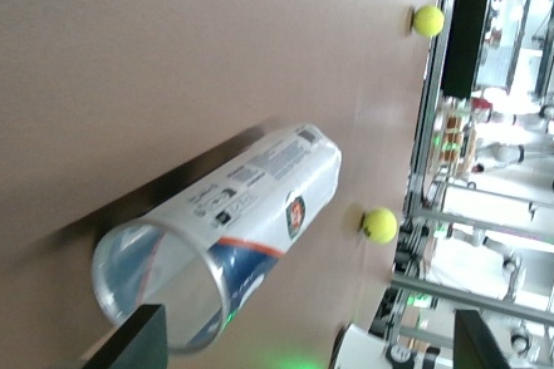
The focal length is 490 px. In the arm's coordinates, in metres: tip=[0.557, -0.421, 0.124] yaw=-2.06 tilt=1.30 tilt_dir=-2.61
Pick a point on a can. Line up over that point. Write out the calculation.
Can: pixel (141, 256)
Going straight down, the gripper lands at: (14, 250)
Gap right in the picture ≈ 0.049 m
Gap up in the picture ≈ -0.050 m
Picture right, in the arm's axes = (cos(yaw), sin(yaw)) = (cos(-2.06), sin(-2.06)) = (-0.470, -0.883)
Picture up, in the arm's axes = (-sin(yaw), cos(yaw)) = (0.883, -0.470)
Move = gap right · picture right + gap up · picture up = 0.049 · (-0.470, -0.883) + (-0.050) · (0.883, -0.470) = (-0.067, -0.020) m
Goal = tip + move = (0.557, -0.421) + (-0.067, -0.020) = (0.490, -0.441) m
Length of the move = √((-0.067)² + (-0.020)²) = 0.070 m
Lined up before moving (within 0.02 m)? 0.070 ≥ 0.02, so no
